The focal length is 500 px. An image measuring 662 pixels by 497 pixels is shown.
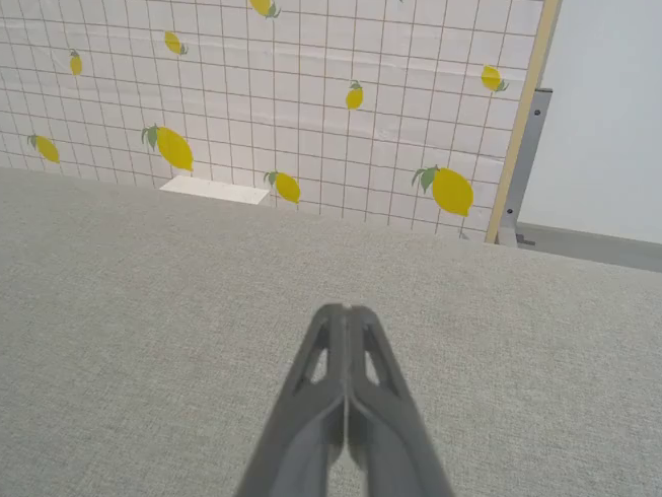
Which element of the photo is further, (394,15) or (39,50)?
(39,50)

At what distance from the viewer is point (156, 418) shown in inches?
10.72

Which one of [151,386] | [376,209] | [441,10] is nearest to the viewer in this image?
[151,386]

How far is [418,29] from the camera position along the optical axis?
2.796 feet

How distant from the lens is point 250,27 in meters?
0.92

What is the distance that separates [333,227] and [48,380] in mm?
279

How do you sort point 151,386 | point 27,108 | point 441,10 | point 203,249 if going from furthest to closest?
point 27,108 > point 441,10 > point 203,249 > point 151,386

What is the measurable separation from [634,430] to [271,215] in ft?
1.15

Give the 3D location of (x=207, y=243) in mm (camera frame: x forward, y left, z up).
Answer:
(436, 107, 3)

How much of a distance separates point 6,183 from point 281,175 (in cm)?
57.7

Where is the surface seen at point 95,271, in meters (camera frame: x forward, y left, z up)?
(0.386, 0.182, -0.018)

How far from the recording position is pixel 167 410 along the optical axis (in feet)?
0.91

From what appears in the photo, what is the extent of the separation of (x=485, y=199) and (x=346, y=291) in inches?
25.93

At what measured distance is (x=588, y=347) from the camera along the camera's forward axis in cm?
34.5

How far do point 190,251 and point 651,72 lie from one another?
3.148ft

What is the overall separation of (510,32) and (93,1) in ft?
2.52

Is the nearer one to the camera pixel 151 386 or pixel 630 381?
pixel 151 386

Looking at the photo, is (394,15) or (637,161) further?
(637,161)

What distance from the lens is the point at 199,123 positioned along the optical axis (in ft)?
3.41

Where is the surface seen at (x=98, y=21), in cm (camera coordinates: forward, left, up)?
(98.6, 45.3, 44.3)

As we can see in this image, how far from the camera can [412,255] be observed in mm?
447

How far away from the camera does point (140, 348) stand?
31.7 centimetres

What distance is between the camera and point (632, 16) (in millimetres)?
918
